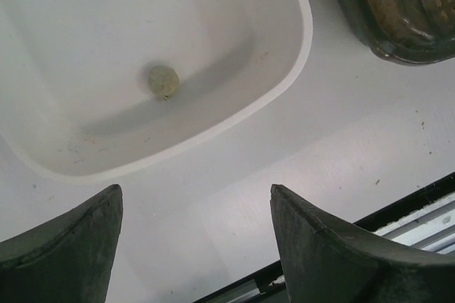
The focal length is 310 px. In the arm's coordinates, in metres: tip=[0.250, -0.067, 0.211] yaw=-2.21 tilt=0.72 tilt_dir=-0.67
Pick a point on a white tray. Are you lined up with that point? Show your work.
White tray: at (54, 41)
Where the gripper would land if it went straight down: (192, 141)
Offset right in the image ≈ -0.140 m
Offset up in the image ≈ 0.105 m
Image right, in the arm's axes = (cos(yaw), sin(yaw)) = (cos(-2.21), sin(-2.21)) = (-0.597, -0.803)
Image up, in the arm's axes = (-sin(yaw), cos(yaw)) = (0.803, -0.597)
Move = offset right · image right + offset up · image up = -0.140 · (-0.597, -0.803) + 0.105 · (0.803, -0.597) = (0.168, 0.050) m
Target = tip + move = (0.250, -0.067) + (0.168, 0.050) = (0.418, -0.017) m
Distance to move = √(0.168² + 0.050²) = 0.175 m
Lined up (within 0.02 m)? 0.175 ≥ 0.02, so no
